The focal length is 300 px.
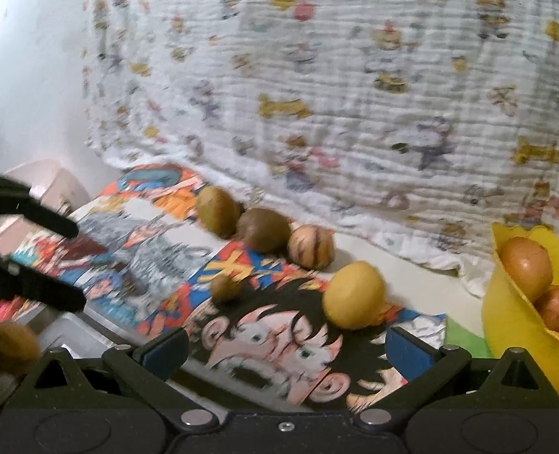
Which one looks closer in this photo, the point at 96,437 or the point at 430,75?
the point at 96,437

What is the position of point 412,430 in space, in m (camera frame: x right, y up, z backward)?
(0.025, -0.038, -0.044)

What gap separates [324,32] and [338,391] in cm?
36.5

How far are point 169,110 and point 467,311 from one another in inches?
20.63

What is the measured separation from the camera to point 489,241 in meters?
0.317

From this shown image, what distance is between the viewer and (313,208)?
0.407 meters

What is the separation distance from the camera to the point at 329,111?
1.118 ft

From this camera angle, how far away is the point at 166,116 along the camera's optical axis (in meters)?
0.474

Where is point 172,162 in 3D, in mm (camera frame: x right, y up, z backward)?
(-183, 113, -494)

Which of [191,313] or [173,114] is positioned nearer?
[191,313]

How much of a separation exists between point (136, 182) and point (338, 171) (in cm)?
32.8

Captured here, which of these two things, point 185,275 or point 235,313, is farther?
point 185,275

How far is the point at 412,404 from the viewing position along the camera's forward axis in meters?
0.056

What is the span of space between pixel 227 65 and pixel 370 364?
0.393 meters

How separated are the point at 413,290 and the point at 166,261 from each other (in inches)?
11.22

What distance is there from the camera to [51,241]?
32.1 cm

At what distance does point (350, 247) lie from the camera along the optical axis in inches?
14.93

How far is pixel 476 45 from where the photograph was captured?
224mm

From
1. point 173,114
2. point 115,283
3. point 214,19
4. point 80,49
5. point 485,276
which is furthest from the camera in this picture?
point 80,49

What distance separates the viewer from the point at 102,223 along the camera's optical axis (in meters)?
0.379

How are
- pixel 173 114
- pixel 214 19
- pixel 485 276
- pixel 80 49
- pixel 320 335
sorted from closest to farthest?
pixel 320 335 → pixel 485 276 → pixel 214 19 → pixel 173 114 → pixel 80 49

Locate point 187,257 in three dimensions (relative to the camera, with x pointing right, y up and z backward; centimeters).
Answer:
(-10.6, -3.4, -34.2)

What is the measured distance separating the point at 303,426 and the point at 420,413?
0.025m
